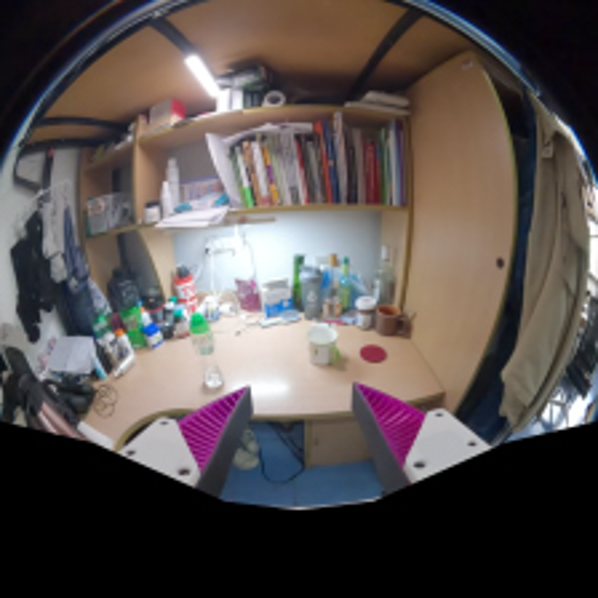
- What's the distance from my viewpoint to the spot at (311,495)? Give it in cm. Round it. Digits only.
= 86
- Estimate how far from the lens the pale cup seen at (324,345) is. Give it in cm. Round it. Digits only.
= 67
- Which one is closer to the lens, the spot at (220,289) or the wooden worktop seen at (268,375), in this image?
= wooden worktop seen at (268,375)
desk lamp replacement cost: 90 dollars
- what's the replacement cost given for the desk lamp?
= 90 dollars
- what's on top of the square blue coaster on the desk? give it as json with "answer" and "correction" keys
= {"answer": "nothing", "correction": "the coaster is round and dark red, not square and blue"}
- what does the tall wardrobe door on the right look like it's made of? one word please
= wood
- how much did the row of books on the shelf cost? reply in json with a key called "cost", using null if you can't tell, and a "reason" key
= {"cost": null, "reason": "a photo can't show what the books cost"}
